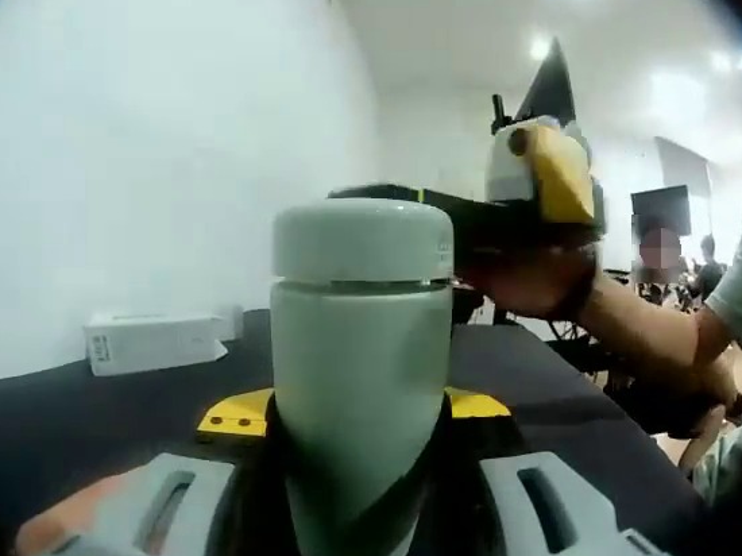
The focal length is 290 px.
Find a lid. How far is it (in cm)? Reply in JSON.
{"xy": [333, 239], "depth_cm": 6.7}
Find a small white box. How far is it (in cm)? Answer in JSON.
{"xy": [123, 343], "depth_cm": 25.3}
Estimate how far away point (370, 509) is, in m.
0.07
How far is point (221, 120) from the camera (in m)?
0.55
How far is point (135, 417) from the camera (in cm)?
18.0
